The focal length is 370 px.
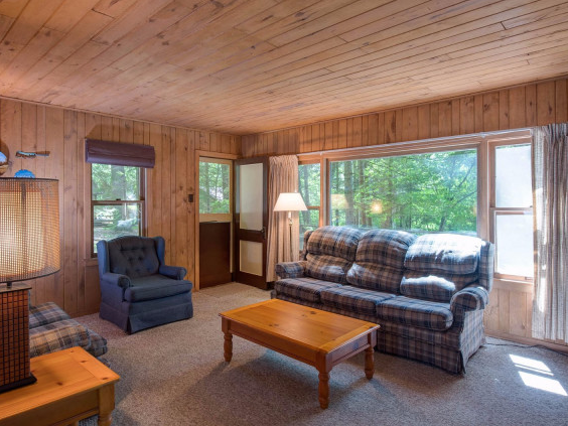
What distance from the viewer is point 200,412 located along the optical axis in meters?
2.41

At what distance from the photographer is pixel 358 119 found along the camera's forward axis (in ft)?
15.7

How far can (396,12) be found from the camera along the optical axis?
6.96 ft

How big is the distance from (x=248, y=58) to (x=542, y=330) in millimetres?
3534

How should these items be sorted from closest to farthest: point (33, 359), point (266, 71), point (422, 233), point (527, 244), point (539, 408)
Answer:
point (33, 359) → point (539, 408) → point (266, 71) → point (527, 244) → point (422, 233)

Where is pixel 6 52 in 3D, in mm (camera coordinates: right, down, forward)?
(-2036, -1176, 2659)

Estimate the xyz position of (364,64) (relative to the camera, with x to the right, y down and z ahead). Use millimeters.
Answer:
(647, -1200, 2968)

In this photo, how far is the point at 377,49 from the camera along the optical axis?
2.67m

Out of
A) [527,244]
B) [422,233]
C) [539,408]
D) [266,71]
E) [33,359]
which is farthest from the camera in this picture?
[422,233]

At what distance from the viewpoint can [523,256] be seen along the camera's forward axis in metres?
3.66

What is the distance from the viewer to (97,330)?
12.7 feet

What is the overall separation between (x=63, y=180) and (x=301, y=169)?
3.09 m

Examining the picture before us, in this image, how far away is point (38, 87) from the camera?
347cm

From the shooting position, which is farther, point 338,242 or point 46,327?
point 338,242

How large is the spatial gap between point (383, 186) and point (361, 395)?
2.66 metres

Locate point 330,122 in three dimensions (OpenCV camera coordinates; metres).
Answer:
(0.64, -1.26, 5.08)

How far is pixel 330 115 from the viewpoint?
4.80m

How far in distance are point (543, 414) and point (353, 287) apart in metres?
1.85

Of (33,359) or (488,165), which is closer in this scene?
(33,359)

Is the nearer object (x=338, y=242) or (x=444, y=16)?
(x=444, y=16)

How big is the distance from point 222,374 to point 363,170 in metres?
3.03

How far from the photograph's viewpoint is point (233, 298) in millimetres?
5135

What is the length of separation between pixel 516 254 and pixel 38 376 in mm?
3985
